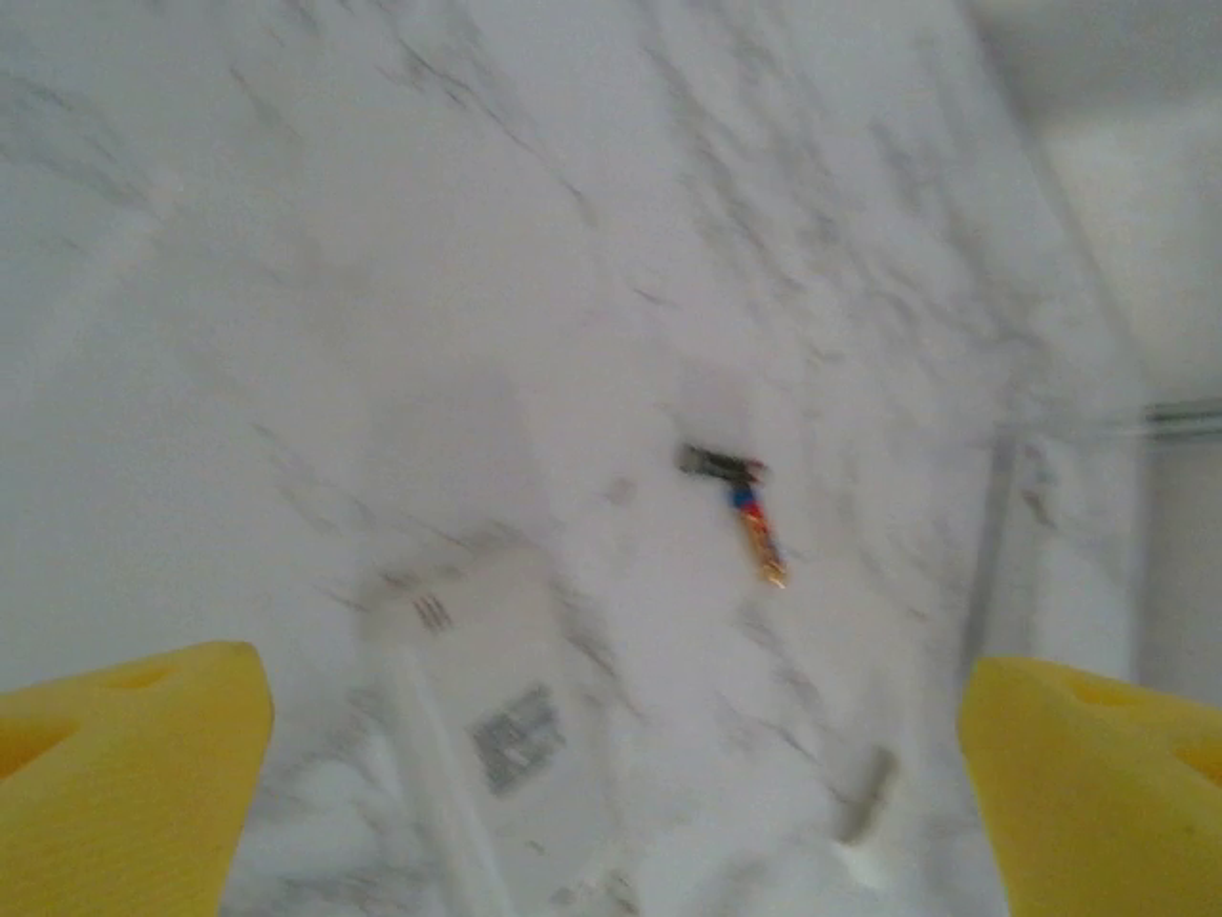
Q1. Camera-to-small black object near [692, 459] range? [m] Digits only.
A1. 0.270

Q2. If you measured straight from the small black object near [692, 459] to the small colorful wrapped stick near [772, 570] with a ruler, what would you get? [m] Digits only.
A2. 0.063

